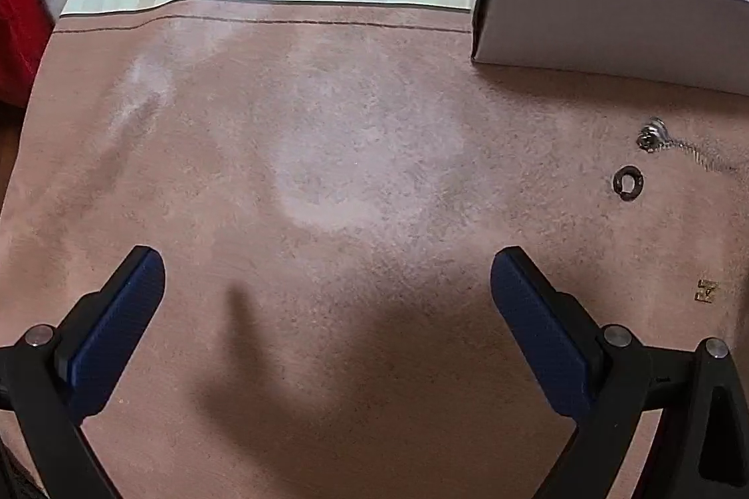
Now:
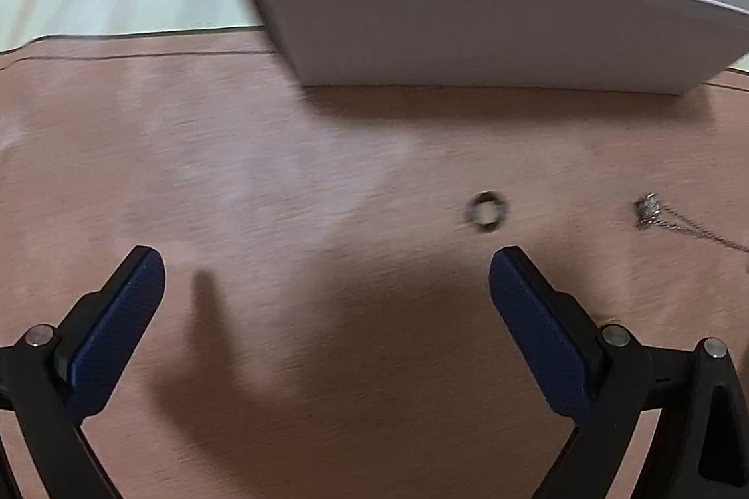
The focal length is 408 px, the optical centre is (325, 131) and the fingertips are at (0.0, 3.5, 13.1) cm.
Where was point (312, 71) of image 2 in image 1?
[491, 49]
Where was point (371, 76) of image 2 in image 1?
[539, 58]
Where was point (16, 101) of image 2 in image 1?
[155, 60]
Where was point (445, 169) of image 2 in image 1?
[597, 145]
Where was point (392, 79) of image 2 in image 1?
[555, 62]
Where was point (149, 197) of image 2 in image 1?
[322, 159]
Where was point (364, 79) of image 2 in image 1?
[532, 60]
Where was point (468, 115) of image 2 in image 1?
[612, 100]
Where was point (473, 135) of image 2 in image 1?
[617, 118]
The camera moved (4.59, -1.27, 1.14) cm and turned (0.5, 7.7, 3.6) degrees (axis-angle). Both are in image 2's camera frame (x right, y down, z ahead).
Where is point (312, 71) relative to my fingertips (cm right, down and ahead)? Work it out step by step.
Match in image 1: (491, 49)
Lens distortion: too large to triangulate
Depth by eye ≈ 13.6 cm
Right of the camera = (x − centre x) × depth ÷ focal length = (312 − 325) × 13.6 ÷ 408 = -0.4 cm
Down from the camera = (y − centre y) × depth ÷ focal length = (71 − 131) × 13.6 ÷ 408 = -2.0 cm
From the fingertips = (right, down, depth) − fingertips = (-0.4, -2.0, 13.6) − (0.0, 3.5, 13.1) = (-0.4, -5.5, 0.5) cm
If I closed now, would that point be between the fingertips? no
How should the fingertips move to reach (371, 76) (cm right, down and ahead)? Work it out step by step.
Match in image 1: (539, 58)
Lens distortion: too large to triangulate
Depth by eye ≈ 13.8 cm
Right of the camera = (x − centre x) × depth ÷ focal length = (371 − 325) × 13.8 ÷ 408 = 1.6 cm
Down from the camera = (y − centre y) × depth ÷ focal length = (76 − 131) × 13.8 ÷ 408 = -1.9 cm
From the fingertips = (right, down, depth) − fingertips = (1.6, -1.9, 13.8) − (0.0, 3.5, 13.1) = (1.6, -5.4, 0.7) cm
If I closed now, would that point be between the fingertips? no
